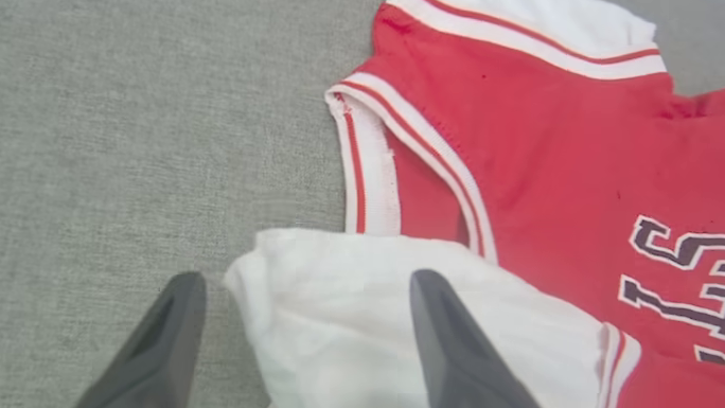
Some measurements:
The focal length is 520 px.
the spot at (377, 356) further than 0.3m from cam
No.

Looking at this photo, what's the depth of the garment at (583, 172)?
0.263m.

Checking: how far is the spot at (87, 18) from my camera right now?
0.224m.

